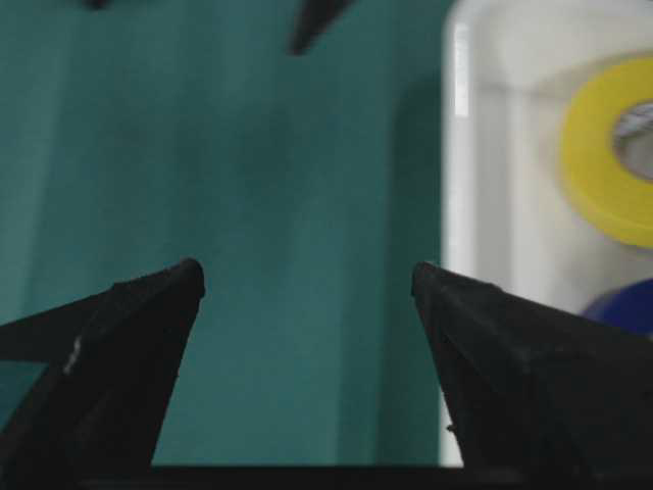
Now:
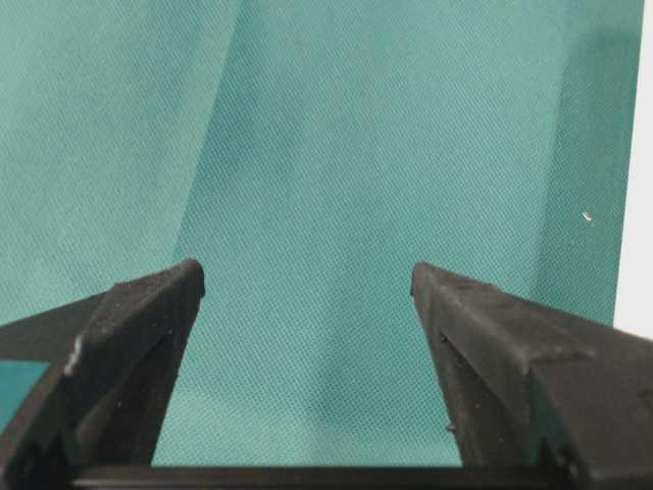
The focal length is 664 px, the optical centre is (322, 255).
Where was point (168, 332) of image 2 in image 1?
on the gripper
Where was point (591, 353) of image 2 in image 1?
on the gripper
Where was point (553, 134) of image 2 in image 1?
[384, 185]
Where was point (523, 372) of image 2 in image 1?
on the gripper
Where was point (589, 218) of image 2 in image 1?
hidden
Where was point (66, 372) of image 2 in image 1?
on the gripper
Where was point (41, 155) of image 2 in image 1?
out of view
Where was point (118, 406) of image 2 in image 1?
on the gripper
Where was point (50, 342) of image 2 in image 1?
on the gripper
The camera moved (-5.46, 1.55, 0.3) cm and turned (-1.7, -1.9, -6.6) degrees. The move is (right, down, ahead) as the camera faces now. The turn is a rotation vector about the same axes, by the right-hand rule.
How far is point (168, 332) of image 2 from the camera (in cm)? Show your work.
In image 1: it moves with the camera, so can't triangulate
Depth by eye ≈ 13.2 cm
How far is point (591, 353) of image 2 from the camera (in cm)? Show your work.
In image 1: it moves with the camera, so can't triangulate
Depth by eye ≈ 9.2 cm
